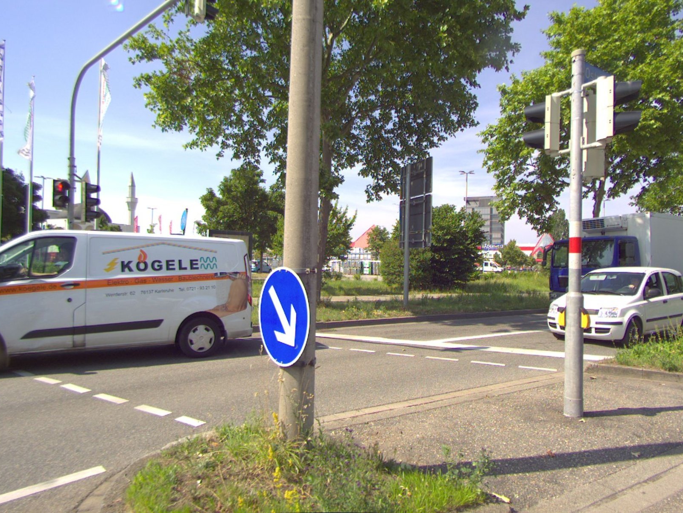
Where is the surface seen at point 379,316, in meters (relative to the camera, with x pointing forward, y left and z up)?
(11.66, -1.04, -1.61)

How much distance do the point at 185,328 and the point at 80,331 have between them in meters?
1.44

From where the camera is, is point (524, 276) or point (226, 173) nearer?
point (226, 173)

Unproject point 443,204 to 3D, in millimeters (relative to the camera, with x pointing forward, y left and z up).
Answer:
(27183, -6543, 3231)

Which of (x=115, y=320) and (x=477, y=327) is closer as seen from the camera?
(x=115, y=320)

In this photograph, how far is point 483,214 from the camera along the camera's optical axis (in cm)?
2465

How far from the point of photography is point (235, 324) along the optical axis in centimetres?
715

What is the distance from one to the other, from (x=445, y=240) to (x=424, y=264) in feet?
6.04

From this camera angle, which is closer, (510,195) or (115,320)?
(115,320)

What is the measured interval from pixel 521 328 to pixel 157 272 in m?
7.71

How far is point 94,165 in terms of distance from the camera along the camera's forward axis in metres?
22.5

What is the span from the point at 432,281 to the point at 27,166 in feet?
84.2

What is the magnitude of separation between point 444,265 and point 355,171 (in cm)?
965

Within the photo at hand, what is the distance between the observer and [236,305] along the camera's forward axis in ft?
23.1

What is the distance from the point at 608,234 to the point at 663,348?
8.58 m

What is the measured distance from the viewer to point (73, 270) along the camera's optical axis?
587cm

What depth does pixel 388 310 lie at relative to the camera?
1222 centimetres

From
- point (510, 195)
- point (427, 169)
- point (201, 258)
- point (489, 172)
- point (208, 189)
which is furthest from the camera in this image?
point (208, 189)

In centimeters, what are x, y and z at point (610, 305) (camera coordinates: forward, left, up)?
(807, -511, -90)

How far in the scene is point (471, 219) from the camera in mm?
25299

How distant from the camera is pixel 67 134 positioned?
866cm

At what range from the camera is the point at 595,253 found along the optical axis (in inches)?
589

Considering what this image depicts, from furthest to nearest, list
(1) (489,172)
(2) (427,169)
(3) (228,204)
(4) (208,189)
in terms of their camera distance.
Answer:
1. (4) (208,189)
2. (3) (228,204)
3. (1) (489,172)
4. (2) (427,169)
